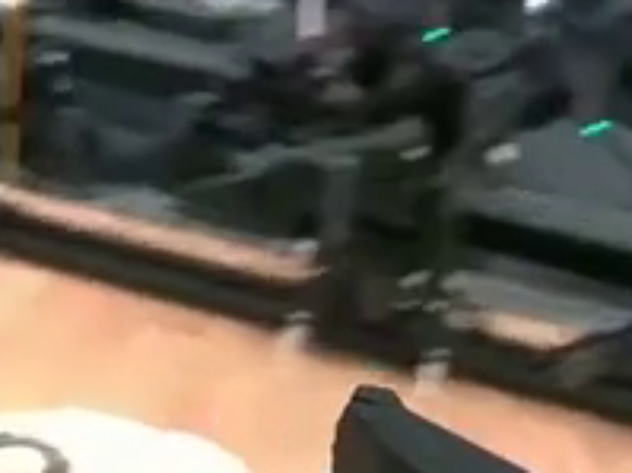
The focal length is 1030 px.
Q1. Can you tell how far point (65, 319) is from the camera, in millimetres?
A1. Its depth is about 768 millimetres.

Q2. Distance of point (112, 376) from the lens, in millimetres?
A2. 700 millimetres, roughly.

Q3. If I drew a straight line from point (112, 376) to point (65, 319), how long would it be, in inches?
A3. It comes to 3.6 inches.

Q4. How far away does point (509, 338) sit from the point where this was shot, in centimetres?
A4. 87.7 centimetres or so.

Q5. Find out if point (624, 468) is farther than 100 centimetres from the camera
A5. no

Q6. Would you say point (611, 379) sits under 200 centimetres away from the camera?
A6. yes

